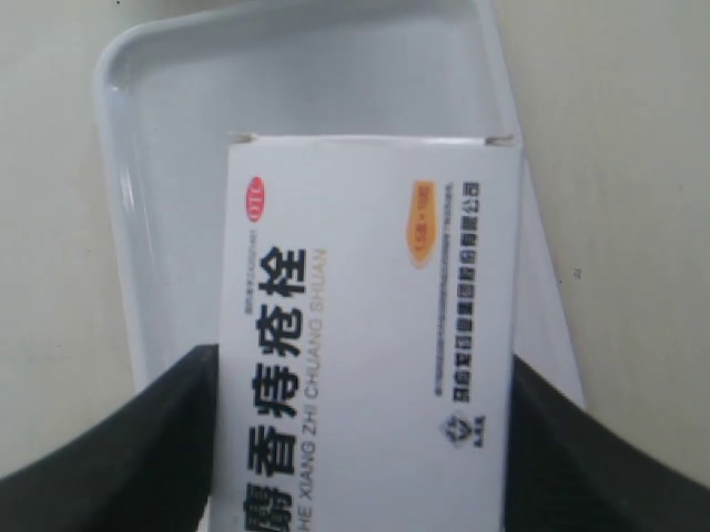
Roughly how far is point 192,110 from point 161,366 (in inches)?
4.96

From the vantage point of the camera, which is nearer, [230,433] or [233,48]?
[230,433]

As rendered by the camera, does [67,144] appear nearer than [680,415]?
No

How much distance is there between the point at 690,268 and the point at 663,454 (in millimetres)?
83

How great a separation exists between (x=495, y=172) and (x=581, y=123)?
0.598 feet

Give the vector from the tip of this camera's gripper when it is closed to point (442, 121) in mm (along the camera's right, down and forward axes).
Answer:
(41, -90, 145)

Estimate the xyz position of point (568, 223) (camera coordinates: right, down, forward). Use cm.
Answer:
(10.0, -0.8, 25.5)

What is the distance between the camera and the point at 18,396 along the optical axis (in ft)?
0.87

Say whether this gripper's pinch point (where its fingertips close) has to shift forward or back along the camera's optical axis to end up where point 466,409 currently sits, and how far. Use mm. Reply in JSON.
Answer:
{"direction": "back", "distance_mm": 18}

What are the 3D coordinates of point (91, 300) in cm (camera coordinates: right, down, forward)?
(-12.7, 2.9, 26.8)

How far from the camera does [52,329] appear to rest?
268 mm

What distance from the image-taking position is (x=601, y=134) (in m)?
0.26

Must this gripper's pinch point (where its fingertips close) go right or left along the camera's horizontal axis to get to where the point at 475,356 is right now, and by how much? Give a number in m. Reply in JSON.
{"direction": "right", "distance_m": 0.021}

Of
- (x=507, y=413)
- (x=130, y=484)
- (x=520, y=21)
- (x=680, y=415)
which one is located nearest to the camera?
(x=130, y=484)

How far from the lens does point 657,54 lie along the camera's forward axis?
0.26 metres

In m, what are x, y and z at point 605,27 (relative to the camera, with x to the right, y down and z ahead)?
(0.121, -0.103, 0.265)

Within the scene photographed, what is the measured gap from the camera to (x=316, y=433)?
0.350 ft

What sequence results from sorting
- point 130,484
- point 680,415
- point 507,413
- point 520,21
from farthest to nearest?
point 520,21 → point 680,415 → point 507,413 → point 130,484

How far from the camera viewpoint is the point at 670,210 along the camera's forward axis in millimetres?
252

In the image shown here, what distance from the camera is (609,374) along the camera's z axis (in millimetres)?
246

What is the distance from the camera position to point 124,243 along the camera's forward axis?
266 millimetres

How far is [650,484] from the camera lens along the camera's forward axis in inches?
2.75

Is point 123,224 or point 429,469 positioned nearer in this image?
point 429,469

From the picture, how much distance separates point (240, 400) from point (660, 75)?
0.25 meters

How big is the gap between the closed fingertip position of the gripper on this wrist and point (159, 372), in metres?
0.17

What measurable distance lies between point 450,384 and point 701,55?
24.2 centimetres
